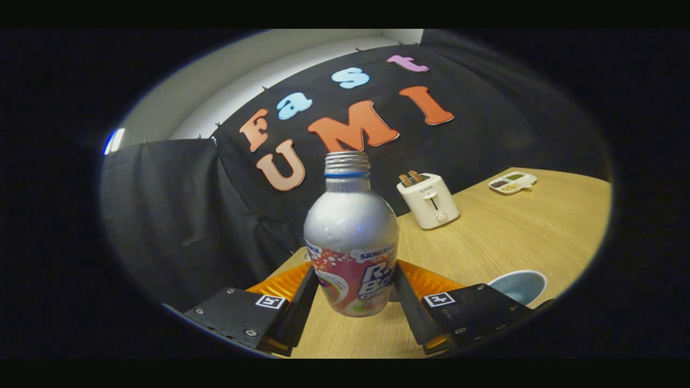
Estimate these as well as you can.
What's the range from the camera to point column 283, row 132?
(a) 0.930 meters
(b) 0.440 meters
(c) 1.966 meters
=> (a)
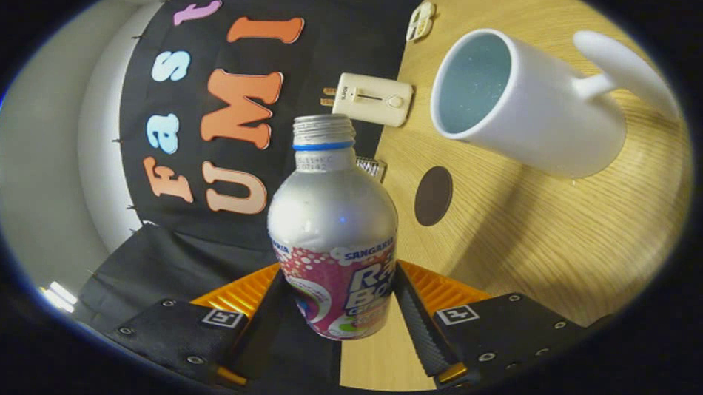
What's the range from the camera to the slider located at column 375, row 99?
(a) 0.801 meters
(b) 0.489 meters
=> (b)
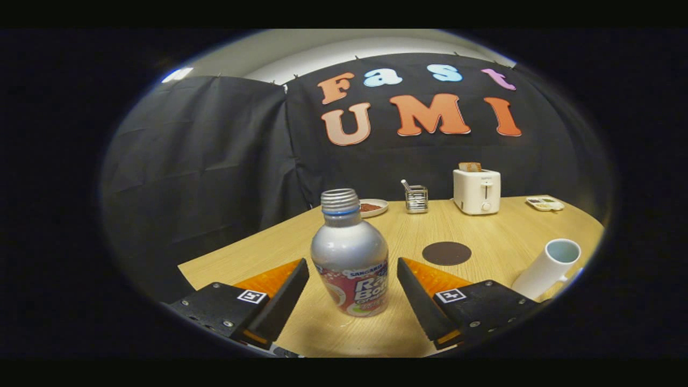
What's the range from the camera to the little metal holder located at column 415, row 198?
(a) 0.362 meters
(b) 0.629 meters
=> (b)
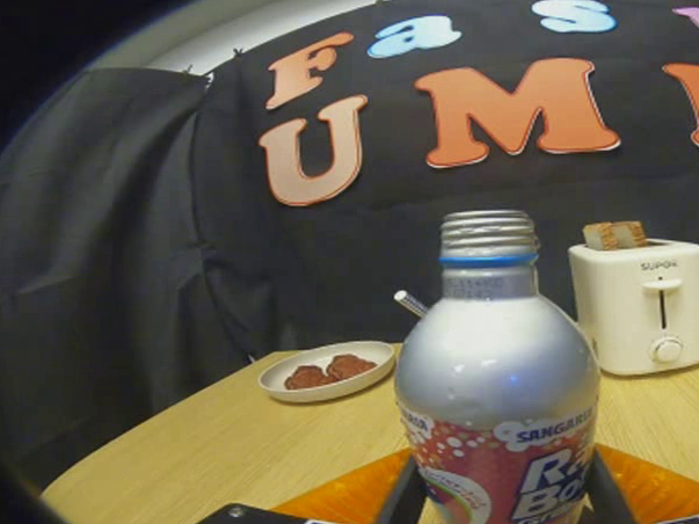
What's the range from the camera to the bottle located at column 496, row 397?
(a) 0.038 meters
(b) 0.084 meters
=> (b)
